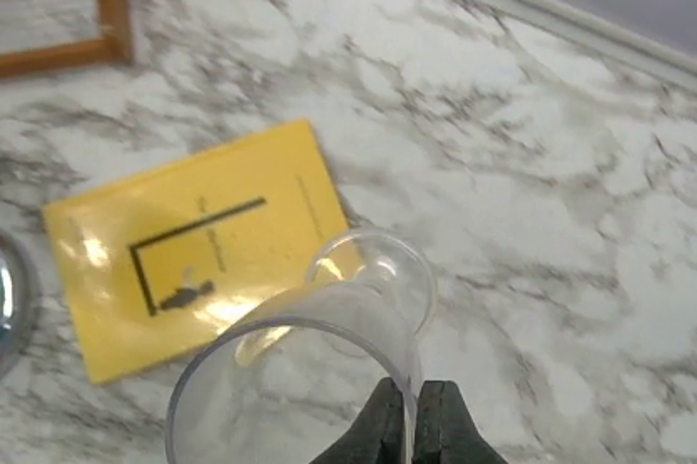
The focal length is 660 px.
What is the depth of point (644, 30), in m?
0.57
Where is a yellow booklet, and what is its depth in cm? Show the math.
Position in the image: (167, 252)
Opposite edges: (68, 296), (338, 203)
Apparent span = sqrt((338 - 68)^2 + (296 - 203)^2) = 286 px
Physical span: about 21.4 cm
Distance = focal length * physical span / apparent span = 660 * 21.4 / 286 = 49.4 cm
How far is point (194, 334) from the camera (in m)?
0.49
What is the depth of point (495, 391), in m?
0.50
